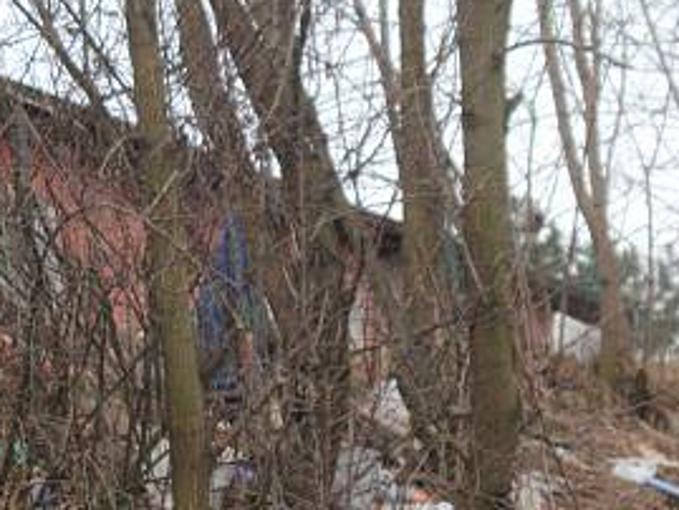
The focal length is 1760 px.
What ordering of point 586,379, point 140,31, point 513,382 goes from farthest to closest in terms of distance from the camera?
point 586,379 > point 513,382 > point 140,31

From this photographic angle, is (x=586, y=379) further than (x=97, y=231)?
Yes

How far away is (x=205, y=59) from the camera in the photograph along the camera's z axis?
5834mm

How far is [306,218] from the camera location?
6.13m

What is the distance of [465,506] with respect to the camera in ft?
21.9

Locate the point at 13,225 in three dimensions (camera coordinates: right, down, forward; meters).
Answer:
(-1.08, -0.10, 5.92)

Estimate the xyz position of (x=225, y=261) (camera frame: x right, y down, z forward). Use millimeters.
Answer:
(-389, 22, 6080)

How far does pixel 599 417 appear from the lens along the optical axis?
11962 mm

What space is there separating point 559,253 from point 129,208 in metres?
2.44

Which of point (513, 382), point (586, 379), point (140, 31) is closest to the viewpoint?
point (140, 31)

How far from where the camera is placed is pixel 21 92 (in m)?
5.99

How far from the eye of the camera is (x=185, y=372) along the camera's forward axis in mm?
5314

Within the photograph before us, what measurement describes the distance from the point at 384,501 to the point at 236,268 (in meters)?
1.02

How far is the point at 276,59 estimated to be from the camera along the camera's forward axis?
6032 mm

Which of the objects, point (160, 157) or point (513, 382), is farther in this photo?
point (513, 382)

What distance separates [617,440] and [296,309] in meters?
6.03

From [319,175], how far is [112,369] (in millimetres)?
984

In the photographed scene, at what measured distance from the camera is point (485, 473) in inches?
263

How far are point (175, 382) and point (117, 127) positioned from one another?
101cm

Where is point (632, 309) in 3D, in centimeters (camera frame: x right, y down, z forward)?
(196, 36, 1167)

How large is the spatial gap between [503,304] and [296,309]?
37.6 inches

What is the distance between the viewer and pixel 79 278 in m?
5.99

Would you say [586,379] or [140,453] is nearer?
[140,453]
